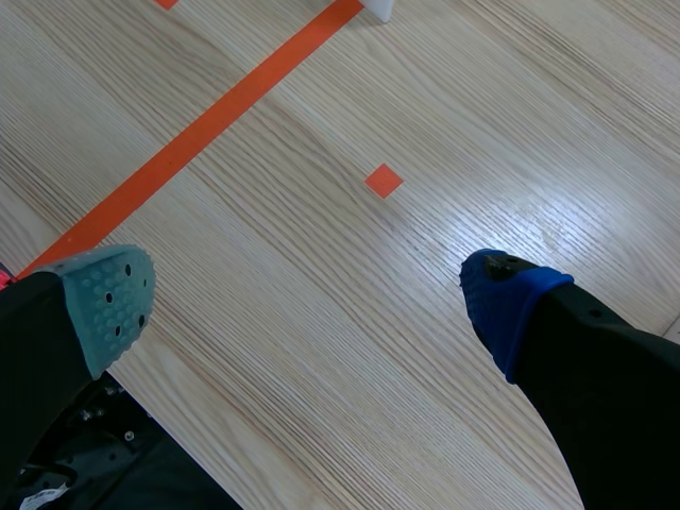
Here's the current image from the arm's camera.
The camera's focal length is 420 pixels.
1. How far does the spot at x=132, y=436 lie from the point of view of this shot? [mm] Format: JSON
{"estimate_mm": 429}
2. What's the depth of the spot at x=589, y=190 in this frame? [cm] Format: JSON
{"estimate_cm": 30.2}
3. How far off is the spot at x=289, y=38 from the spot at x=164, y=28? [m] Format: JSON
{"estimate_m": 0.095}
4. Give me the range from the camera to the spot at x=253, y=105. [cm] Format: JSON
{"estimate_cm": 30.0}
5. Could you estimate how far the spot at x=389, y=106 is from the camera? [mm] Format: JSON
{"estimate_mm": 308}
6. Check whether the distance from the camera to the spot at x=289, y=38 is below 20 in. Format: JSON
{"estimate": true}
